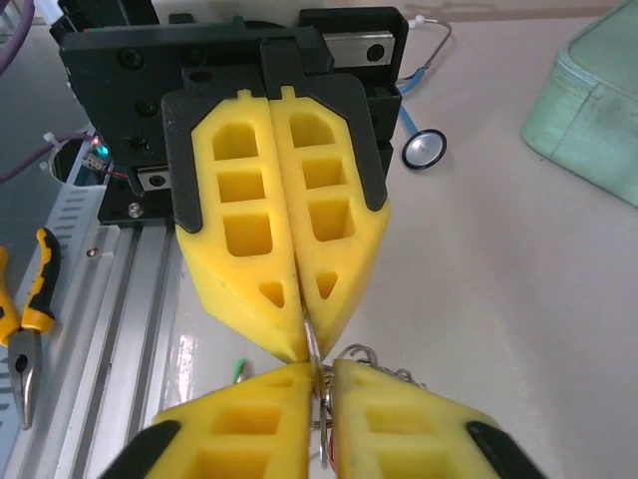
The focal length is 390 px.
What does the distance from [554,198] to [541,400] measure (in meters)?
0.20

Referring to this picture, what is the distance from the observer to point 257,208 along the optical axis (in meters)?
0.09

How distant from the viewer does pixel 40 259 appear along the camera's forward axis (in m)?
0.33

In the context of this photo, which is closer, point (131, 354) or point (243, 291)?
point (243, 291)

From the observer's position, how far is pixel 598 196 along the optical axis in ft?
1.21

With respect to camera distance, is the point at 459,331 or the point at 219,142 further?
the point at 459,331

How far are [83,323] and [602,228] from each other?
0.44 metres

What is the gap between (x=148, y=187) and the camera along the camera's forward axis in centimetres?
14.4

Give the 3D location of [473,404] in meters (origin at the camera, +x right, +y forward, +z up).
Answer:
(0.104, 0.259, -0.110)

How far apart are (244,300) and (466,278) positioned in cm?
27.0

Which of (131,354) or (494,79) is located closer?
(131,354)

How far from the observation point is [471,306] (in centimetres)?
30.1

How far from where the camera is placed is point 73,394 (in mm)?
263

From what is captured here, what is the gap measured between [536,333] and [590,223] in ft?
0.44

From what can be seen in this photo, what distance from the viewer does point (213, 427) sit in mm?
63

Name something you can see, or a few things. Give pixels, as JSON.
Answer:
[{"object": "keyring", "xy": [314, 351]}]

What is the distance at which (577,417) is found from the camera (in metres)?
0.25

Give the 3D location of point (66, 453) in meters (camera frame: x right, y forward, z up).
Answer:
(-0.157, 0.242, -0.133)
